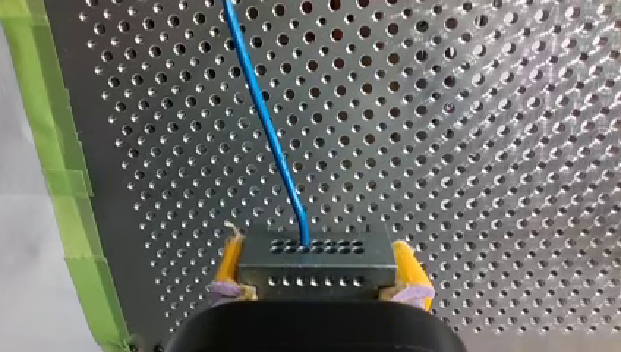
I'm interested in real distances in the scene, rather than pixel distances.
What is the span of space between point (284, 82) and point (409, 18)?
101 mm

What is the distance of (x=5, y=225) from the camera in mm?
431

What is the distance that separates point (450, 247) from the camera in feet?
1.249

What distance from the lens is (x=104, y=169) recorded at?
388mm

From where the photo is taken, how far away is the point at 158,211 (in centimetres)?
40.0

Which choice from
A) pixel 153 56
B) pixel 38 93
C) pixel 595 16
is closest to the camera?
pixel 595 16

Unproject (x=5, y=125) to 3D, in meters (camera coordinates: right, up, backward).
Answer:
(-0.269, 0.055, -0.386)

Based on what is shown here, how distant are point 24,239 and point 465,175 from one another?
0.417 m

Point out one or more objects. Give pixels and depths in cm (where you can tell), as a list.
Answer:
- table [475,147]: 34.3 cm
- cable [270,132]
- connector [317,266]: 11.1 cm

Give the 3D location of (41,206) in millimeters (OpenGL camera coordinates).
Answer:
(-252, -16, -413)

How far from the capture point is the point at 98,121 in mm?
370

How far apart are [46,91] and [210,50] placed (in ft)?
0.482

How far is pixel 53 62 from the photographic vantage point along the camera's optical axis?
0.354m

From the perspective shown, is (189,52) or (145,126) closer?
(189,52)

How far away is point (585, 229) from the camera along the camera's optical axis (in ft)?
1.193

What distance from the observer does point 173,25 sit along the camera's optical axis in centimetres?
33.2

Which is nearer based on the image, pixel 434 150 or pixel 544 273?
pixel 434 150

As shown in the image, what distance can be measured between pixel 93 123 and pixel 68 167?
0.052 meters
